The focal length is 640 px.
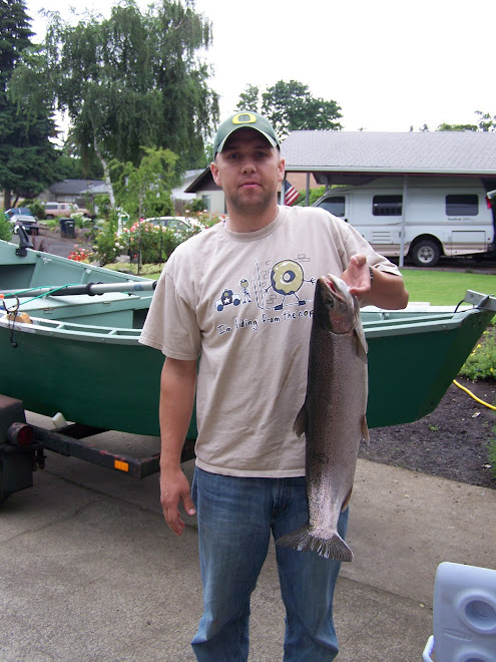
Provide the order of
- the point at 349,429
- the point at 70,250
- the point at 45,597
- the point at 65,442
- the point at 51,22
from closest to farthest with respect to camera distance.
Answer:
the point at 349,429 < the point at 45,597 < the point at 65,442 < the point at 70,250 < the point at 51,22

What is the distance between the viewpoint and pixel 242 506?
6.45 feet

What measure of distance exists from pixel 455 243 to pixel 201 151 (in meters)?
20.2

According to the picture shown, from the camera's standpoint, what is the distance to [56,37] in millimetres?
31219

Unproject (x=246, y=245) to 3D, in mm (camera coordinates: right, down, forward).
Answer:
(-3, -265, 1996)

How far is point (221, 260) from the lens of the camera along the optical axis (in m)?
2.00

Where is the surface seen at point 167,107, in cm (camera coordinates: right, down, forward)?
(-407, -1131, 3269)

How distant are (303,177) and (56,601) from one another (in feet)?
138

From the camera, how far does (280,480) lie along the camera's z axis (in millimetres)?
1970

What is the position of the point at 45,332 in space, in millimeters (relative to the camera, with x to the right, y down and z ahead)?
(-1268, 9, 4035)

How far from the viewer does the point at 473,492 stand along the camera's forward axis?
451cm

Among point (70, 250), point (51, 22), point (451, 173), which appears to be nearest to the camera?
point (451, 173)

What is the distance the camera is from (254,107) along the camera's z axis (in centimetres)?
7431

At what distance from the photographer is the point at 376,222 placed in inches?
744

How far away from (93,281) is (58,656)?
422 centimetres

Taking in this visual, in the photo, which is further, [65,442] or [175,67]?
[175,67]

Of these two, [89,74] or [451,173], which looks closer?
[451,173]

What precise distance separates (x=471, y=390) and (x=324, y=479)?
199 inches

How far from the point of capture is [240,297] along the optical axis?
1.95 m

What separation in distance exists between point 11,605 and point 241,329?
227 centimetres

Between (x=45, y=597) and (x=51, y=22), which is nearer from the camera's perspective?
(x=45, y=597)

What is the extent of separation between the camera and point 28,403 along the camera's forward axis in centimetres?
461

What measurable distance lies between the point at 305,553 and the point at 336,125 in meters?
78.3
